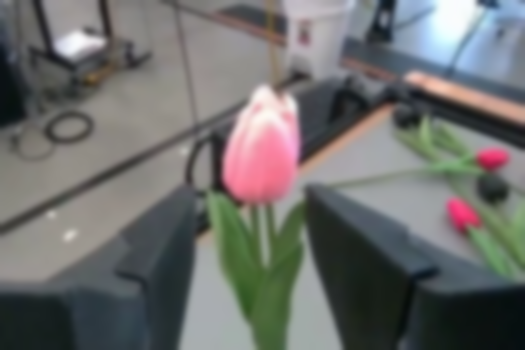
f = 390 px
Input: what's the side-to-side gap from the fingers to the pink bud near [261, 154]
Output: 9 millimeters to the right
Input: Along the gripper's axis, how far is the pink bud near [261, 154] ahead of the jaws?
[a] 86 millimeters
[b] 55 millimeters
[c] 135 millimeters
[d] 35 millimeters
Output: [b] 55 millimeters
